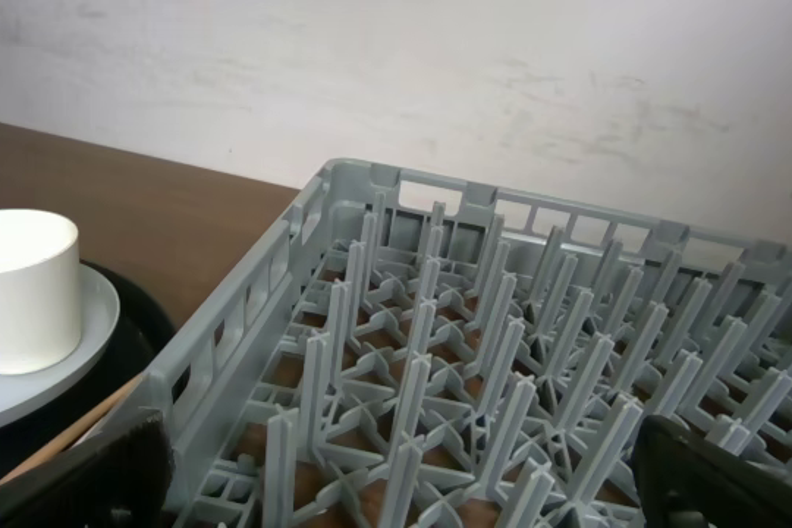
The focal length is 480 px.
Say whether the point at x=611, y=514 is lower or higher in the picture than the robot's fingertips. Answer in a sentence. In the picture, the point at x=611, y=514 appears lower than the robot's fingertips.
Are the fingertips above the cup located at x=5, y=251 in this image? No.
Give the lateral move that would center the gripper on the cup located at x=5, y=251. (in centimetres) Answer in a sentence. To line the gripper up with the cup located at x=5, y=251, it needs to move 25.2 centimetres left.
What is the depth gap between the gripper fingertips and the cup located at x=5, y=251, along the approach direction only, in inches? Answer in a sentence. The approach-axis offset between the TCP and the cup located at x=5, y=251 is 8.0 inches.
